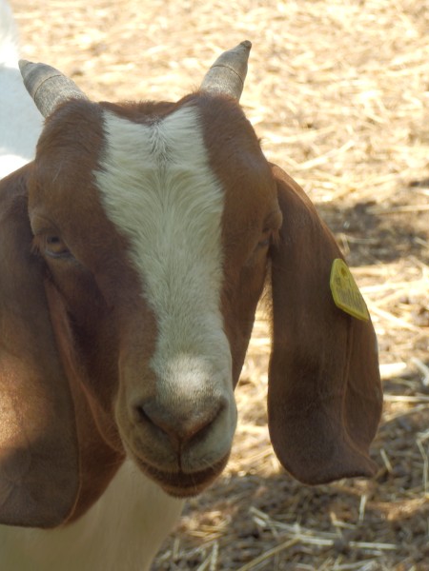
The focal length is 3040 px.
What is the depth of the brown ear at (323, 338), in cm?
193.0
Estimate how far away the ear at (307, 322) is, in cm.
193.0
